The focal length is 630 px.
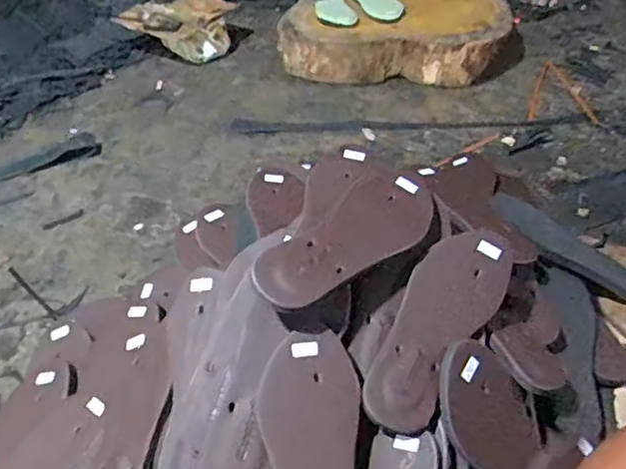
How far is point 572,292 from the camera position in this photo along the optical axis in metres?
0.803

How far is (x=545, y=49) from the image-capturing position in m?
1.441

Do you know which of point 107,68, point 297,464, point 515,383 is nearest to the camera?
point 297,464

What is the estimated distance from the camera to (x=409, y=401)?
23.94 inches

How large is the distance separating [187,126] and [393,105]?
1.329 feet

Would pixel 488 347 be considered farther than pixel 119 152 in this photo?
No

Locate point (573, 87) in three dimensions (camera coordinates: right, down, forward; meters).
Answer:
(0.568, -0.321, 1.339)

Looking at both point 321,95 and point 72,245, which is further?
point 321,95

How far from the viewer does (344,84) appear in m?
1.318

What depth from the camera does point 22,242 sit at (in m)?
1.064

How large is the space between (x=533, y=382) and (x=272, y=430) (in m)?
0.282

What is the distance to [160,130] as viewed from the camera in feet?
4.029

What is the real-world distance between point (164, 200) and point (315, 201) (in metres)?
0.512

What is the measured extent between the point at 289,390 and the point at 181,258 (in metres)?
0.320

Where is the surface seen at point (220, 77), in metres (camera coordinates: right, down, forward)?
(-0.199, -0.339, 1.365)

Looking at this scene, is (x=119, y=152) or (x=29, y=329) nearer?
(x=29, y=329)

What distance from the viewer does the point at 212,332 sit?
65.7cm

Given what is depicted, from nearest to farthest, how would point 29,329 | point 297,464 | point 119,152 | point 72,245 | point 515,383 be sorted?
point 297,464 → point 515,383 → point 29,329 → point 72,245 → point 119,152

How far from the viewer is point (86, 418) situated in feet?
2.360

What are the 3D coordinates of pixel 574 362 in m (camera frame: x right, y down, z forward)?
(0.310, 0.152, 0.727)

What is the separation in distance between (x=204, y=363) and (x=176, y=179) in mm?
571

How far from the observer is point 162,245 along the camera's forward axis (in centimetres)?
103.6

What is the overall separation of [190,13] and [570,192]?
0.931 metres
